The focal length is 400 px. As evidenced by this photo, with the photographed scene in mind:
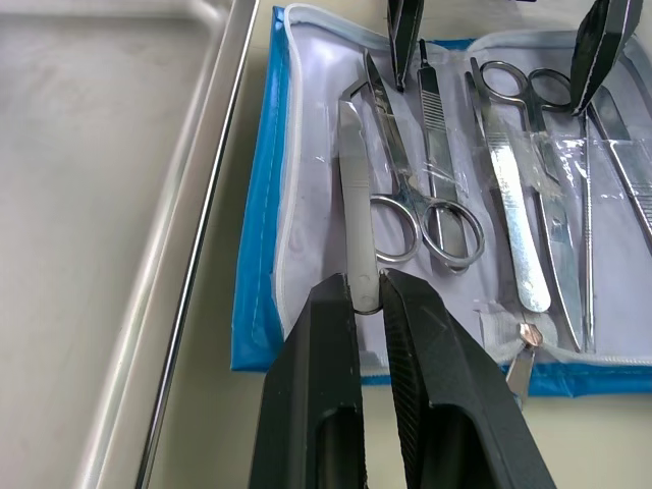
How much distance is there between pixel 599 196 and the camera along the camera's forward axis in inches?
5.68

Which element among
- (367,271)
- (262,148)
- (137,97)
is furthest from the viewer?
(137,97)

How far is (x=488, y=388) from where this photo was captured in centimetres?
6.2

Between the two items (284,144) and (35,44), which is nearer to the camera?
(284,144)

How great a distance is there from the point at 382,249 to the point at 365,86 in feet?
0.269

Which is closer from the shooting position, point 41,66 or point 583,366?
point 583,366

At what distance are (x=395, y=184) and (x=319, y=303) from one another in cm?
7.7

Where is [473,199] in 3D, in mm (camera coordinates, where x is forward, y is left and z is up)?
(143, -52, 17)

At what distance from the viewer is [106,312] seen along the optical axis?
138 mm

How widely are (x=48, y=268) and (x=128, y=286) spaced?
0.107 feet

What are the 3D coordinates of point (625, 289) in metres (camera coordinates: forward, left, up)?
(0.125, -0.095, -0.014)

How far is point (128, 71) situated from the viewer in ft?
0.651

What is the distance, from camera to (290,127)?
0.142 m

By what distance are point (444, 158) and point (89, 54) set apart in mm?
190

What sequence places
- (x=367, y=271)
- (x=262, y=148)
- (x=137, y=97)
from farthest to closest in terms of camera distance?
(x=137, y=97)
(x=262, y=148)
(x=367, y=271)

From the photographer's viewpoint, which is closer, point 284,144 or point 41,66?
point 284,144

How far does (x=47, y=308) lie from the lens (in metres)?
0.138

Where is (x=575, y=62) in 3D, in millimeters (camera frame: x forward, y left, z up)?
(172, -108, 80)

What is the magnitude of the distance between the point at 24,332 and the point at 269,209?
9.5 centimetres

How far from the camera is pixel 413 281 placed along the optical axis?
0.086 meters

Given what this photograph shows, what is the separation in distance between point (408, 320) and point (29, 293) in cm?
13.9

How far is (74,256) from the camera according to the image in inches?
5.83

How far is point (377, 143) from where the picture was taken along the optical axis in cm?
15.5
